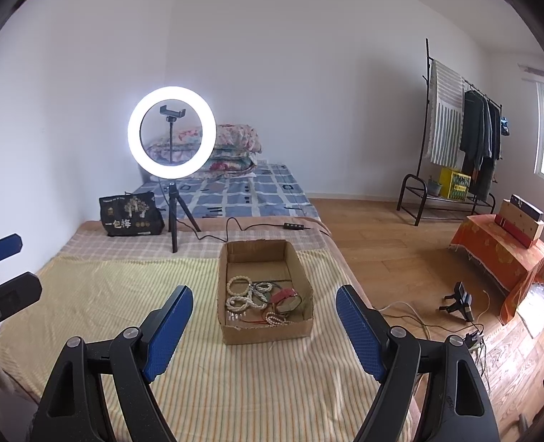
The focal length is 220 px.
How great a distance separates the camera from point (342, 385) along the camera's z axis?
10.67 inches

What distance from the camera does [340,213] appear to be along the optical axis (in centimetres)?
169.0

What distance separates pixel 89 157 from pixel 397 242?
1814mm

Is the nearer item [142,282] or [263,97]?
[142,282]

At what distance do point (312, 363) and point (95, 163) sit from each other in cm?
109.1

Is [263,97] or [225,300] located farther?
[263,97]

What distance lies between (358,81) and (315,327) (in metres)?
1.901

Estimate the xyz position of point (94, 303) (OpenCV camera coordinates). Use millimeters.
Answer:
(-418, 192, 368)

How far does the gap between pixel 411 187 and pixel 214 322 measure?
1.974 m

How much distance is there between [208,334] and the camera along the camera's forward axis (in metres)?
0.361

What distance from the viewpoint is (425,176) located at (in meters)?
1.728

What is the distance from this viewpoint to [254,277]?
510mm

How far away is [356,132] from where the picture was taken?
171.8 cm

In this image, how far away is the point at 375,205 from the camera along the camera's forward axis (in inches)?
75.20

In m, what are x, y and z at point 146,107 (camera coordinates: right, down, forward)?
(-0.320, -0.300, 0.450)

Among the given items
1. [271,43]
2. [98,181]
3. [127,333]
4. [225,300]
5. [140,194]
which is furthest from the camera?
[271,43]

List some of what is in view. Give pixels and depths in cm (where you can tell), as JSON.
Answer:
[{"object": "ring light", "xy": [171, 132]}, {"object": "striped blanket", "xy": [126, 295], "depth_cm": 41.5}, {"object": "bed", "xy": [233, 202], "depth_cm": 99.9}, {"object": "clothes rack", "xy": [427, 97], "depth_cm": 124.4}, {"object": "draped low stand", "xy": [502, 255]}, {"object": "printed bag", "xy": [131, 215], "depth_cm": 63.3}]

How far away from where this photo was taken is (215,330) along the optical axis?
1.217 feet
